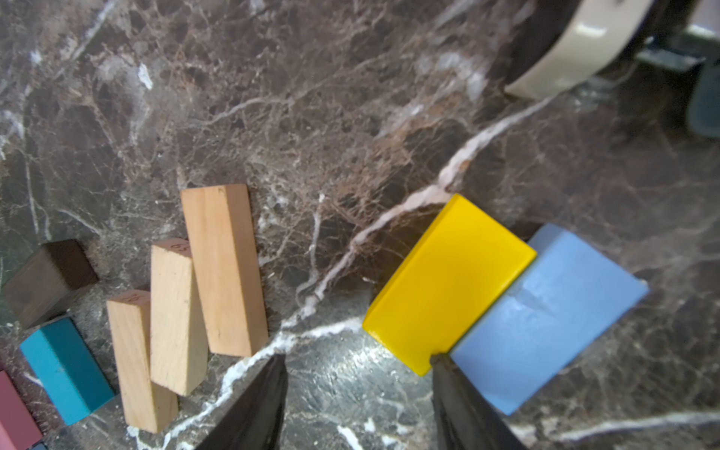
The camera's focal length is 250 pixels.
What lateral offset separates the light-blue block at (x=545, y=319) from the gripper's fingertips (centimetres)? 6 cm right.
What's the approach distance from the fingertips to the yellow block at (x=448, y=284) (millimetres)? 8 mm.
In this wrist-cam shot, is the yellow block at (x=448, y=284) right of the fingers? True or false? True.
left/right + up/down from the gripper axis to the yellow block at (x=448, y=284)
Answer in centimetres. 3 cm right, 3 cm up.
